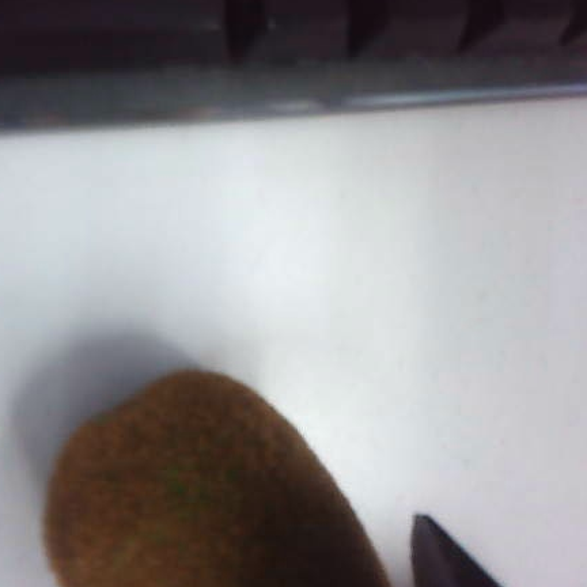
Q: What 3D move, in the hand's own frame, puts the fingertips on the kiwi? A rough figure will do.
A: Right: 2 millimeters, then up: 2 millimeters, then forward: 3 millimeters.
